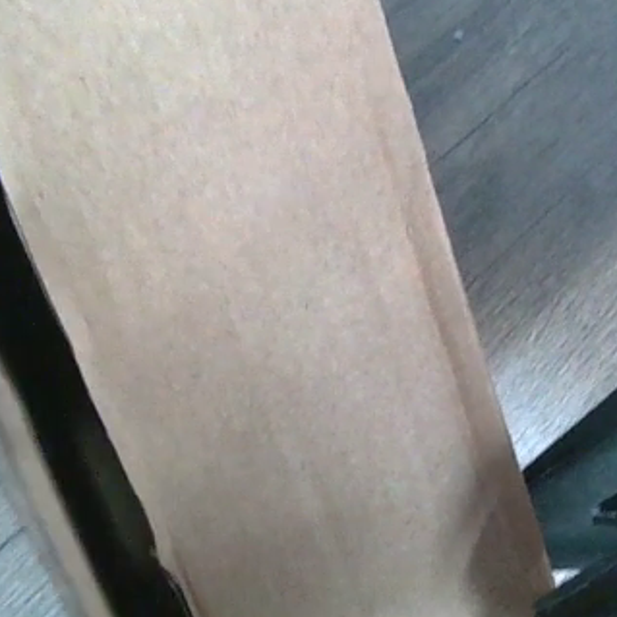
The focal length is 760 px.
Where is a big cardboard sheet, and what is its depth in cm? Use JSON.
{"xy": [186, 91], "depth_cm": 8.4}
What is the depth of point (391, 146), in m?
0.096
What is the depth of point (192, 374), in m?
0.086
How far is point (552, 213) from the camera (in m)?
0.216
